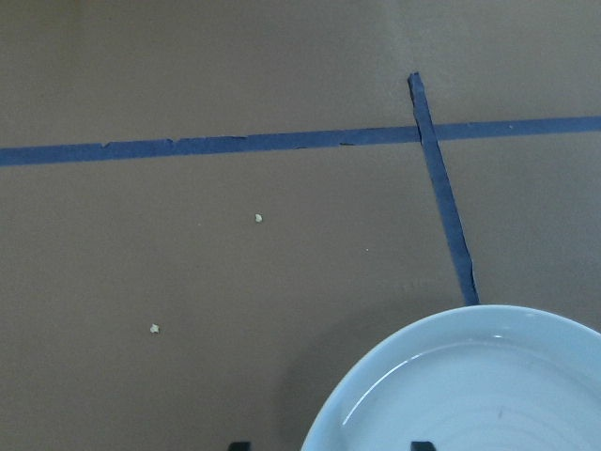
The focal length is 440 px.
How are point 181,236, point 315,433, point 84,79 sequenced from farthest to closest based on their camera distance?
point 84,79, point 181,236, point 315,433

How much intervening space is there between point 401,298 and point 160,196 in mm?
128

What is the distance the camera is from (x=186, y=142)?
22.6 cm

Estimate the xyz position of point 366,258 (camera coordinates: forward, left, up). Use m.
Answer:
(0.214, -0.033, -0.015)

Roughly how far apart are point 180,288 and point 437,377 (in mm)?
124

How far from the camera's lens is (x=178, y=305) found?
0.199m

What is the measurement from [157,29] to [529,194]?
22.5 cm

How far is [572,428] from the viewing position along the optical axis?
0.647ft

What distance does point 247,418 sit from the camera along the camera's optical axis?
0.614ft

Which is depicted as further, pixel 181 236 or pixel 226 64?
pixel 226 64

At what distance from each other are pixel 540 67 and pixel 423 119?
89 mm

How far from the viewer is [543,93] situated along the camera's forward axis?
25.9cm

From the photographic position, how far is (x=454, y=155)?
24.0 centimetres

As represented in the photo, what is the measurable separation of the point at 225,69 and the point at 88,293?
0.136m

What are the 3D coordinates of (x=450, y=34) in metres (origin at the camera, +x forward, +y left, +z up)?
(0.266, -0.091, 0.118)

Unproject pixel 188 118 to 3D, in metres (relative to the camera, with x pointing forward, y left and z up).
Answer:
(0.229, 0.059, 0.057)

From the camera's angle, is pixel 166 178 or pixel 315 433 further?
pixel 166 178

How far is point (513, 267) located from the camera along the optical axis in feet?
0.741

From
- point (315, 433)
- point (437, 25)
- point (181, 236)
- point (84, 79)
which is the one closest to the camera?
point (315, 433)

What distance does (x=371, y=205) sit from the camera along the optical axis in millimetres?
224

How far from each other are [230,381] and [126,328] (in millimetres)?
53

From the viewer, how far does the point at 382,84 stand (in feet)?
0.816

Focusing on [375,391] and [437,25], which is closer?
[375,391]
